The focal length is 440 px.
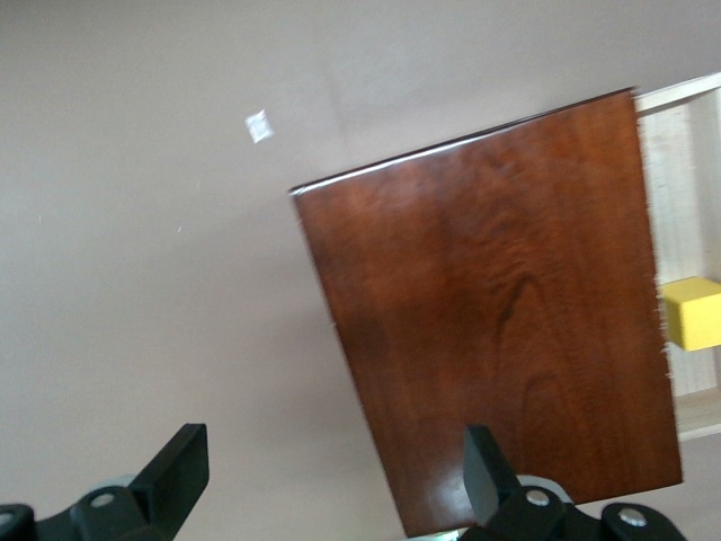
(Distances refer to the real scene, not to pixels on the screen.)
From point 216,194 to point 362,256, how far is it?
0.935ft

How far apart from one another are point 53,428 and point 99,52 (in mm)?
533

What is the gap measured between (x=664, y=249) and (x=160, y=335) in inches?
23.85

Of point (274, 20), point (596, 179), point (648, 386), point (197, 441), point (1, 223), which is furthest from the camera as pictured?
point (1, 223)

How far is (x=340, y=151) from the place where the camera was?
1.710 ft

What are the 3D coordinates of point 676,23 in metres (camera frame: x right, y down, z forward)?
(0.337, -0.272, 0.468)

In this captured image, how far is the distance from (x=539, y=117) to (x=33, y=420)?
77.6 centimetres

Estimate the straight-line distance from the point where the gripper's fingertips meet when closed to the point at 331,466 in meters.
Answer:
0.527

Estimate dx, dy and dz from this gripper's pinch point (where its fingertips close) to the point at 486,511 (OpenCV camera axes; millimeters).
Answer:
(45, 4, -42)

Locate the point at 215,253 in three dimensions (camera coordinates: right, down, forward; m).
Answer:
(-0.191, -0.029, 0.562)

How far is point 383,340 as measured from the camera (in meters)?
0.358

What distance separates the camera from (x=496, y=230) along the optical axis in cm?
33.0

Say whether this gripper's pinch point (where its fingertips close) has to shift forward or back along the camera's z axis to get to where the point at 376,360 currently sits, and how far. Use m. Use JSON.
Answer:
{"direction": "forward", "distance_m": 0.199}

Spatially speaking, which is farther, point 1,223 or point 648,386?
point 1,223

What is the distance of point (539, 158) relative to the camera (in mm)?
314

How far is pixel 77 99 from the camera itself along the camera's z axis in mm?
518

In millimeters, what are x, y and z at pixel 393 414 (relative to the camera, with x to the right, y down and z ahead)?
(26, 120, 377)

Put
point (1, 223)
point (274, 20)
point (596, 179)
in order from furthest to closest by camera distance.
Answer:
1. point (1, 223)
2. point (274, 20)
3. point (596, 179)

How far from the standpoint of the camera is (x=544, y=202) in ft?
1.058

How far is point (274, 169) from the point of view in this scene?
0.531 metres

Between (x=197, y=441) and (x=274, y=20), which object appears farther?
(x=274, y=20)

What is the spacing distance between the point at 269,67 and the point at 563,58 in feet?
1.087

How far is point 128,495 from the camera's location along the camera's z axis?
0.364 feet

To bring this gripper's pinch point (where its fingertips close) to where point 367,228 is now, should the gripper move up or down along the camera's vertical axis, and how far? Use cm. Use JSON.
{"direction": "up", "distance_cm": 9.8}

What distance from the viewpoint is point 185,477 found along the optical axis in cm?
13.4

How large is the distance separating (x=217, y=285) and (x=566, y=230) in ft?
1.398
